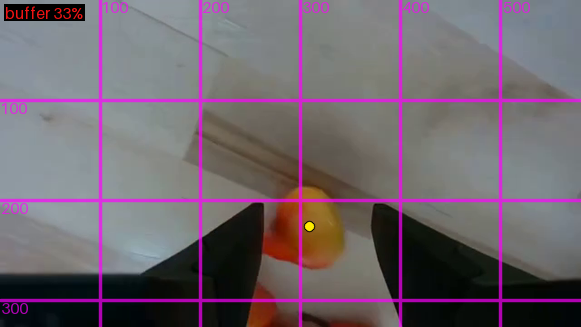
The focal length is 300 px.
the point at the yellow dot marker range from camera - 11 centimetres
